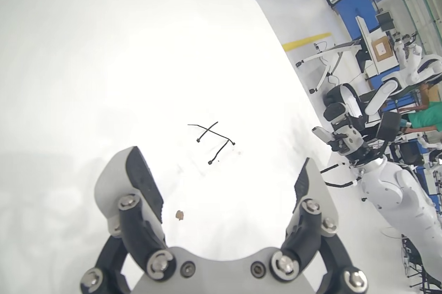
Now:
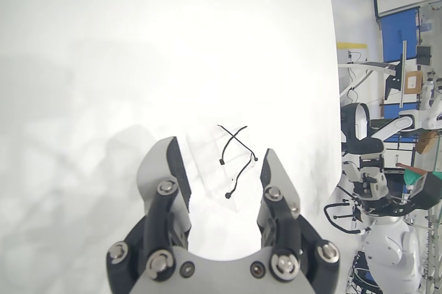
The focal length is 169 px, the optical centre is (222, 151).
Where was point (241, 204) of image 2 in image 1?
[232, 180]
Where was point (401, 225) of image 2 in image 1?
[389, 166]
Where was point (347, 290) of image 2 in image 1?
[407, 273]
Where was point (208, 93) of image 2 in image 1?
[180, 105]
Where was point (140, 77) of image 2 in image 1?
[133, 106]
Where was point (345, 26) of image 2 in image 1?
[302, 24]
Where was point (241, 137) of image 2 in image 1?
[215, 130]
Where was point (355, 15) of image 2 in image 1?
[309, 11]
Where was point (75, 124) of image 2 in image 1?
[102, 140]
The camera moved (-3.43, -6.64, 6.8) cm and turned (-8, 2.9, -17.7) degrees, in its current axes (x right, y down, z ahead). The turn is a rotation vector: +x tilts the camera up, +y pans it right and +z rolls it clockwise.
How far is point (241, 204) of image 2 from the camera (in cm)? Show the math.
Same point in image 1: (232, 180)
Lens distortion: small
Corrected for the turn = (232, 180) rotated by (8, -2.9, 17.7) degrees = (218, 157)
Shift in y = 157 - 204 = -47 px
Pixels from centre = 157 - 151 = 6 px
Depth = (focal length * move down - pixels from centre * move ahead) / shift = (169 * (-6.64) - 6 * 6.8) / (-47) = (-1122.16 - 40.8) / (-47) = -1162.96 / (-47) = 24.7 cm
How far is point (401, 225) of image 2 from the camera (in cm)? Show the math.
Same point in image 1: (389, 166)
Lens distortion: too large to triangulate
Estimated depth ≈ 32.7 cm
